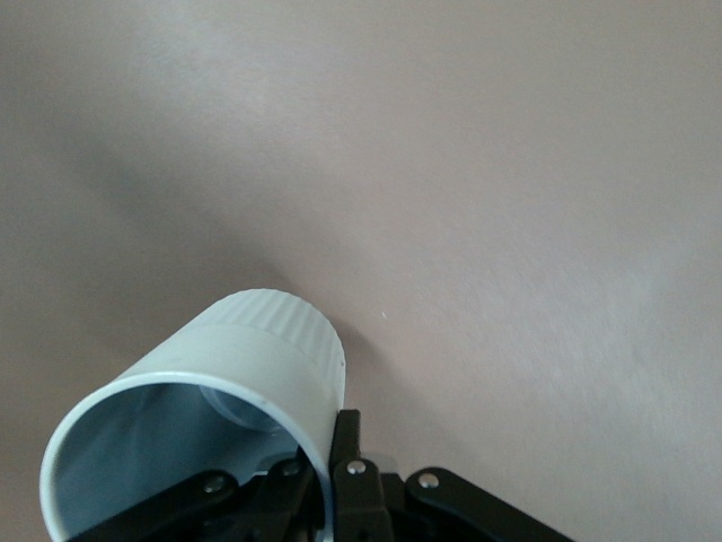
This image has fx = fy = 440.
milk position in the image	Not visible.
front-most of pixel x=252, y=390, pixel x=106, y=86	Pixel x=252, y=390.
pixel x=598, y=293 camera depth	9.4 inches.
